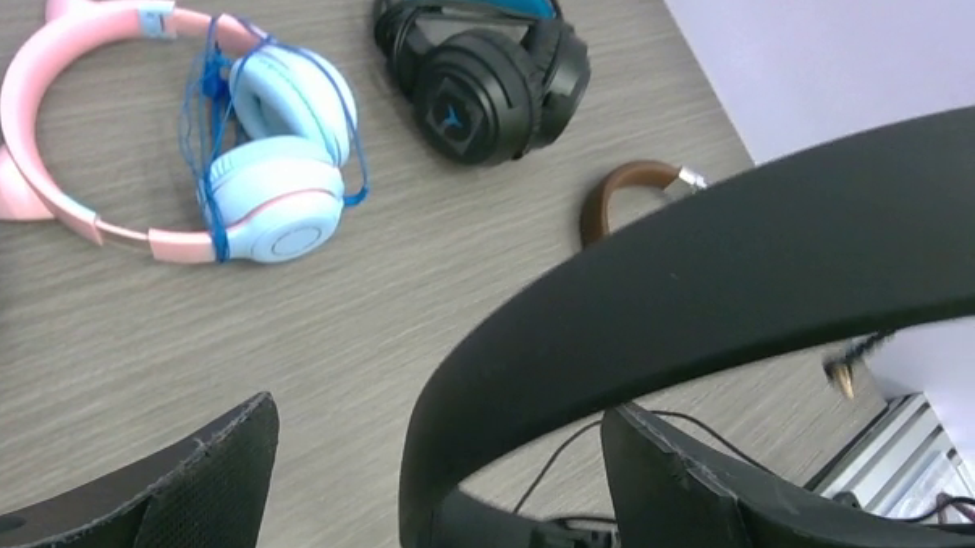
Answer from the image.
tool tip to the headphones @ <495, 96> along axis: 332mm
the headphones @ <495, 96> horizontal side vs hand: right
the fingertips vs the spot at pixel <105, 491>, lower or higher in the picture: higher
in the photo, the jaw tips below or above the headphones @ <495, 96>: below
